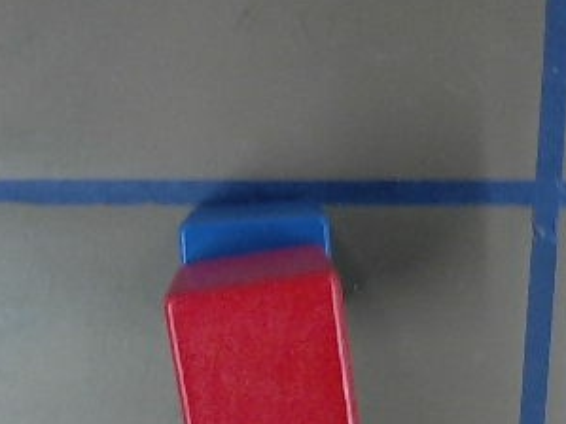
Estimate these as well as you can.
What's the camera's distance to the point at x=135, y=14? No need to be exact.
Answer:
The distance between the camera and the point at x=135, y=14 comes out to 327 millimetres.
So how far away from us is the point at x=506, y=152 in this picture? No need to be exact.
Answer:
The distance between the lens and the point at x=506, y=152 is 338 millimetres.
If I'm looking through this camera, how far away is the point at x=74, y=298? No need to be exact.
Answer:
The distance between the lens and the point at x=74, y=298 is 339 millimetres.
